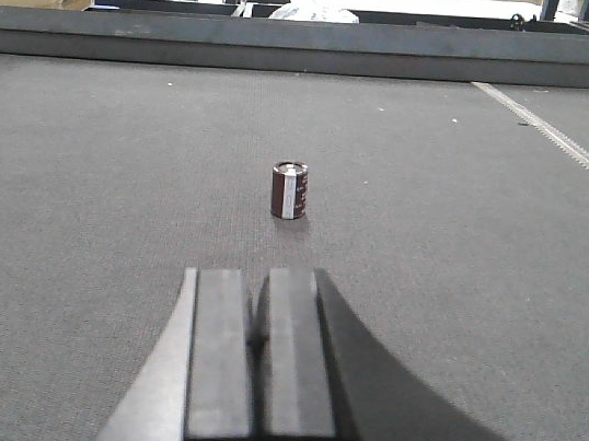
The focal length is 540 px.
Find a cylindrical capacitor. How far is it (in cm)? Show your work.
Location: (290, 174)
Edge pixels: (289, 162), (289, 218)
Apparent span = 218 - 162 = 56 px
Physical span ≈ 4.9 cm
Depth = focal length × physical span / apparent span = 540 × 4.9 / 56 = 47.2 cm
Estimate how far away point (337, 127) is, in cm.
69.6
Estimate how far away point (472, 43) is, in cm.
91.5
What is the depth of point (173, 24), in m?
0.90
